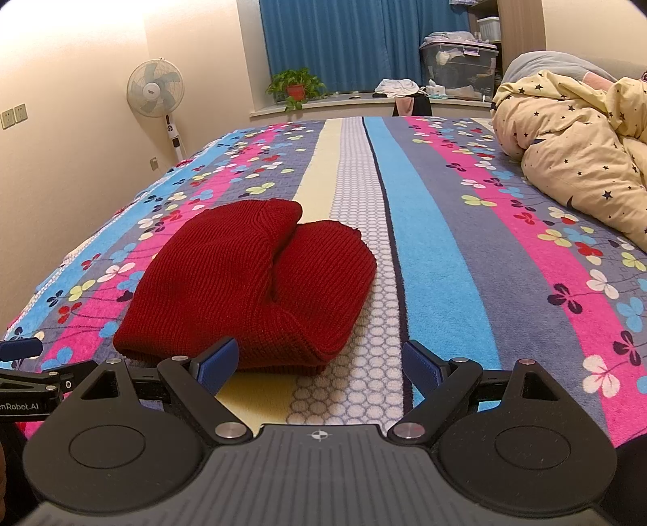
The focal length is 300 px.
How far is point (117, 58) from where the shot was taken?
1.347m

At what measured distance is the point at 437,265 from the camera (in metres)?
0.411

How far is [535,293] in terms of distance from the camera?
1.103 ft

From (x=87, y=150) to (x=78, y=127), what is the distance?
6.52 inches

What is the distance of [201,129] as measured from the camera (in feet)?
6.597

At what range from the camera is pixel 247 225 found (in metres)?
0.376

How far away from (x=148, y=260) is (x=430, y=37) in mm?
2492

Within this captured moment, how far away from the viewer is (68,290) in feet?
1.527

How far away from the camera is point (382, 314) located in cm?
34.6

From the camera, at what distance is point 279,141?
1.193m

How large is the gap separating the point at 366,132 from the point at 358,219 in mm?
823

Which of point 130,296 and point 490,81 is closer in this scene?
point 130,296

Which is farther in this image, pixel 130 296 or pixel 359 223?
pixel 359 223

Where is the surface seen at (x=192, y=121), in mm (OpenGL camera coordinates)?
(-970, 1131, -1961)

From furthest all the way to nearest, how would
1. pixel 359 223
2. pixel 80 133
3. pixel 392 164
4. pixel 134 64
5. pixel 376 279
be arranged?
1. pixel 134 64
2. pixel 80 133
3. pixel 392 164
4. pixel 359 223
5. pixel 376 279

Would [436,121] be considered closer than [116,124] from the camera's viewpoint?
Yes

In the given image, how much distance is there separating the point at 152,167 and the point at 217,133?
57.0 cm

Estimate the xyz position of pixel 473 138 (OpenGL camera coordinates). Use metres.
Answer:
(0.643, 0.556, -1.069)

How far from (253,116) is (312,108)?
435 millimetres

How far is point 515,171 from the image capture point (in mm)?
740

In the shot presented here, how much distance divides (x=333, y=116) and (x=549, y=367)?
209.8cm

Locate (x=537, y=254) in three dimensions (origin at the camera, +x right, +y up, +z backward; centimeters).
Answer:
(35.9, 2.7, -40.8)

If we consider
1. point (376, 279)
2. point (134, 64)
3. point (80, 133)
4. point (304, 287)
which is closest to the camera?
point (304, 287)
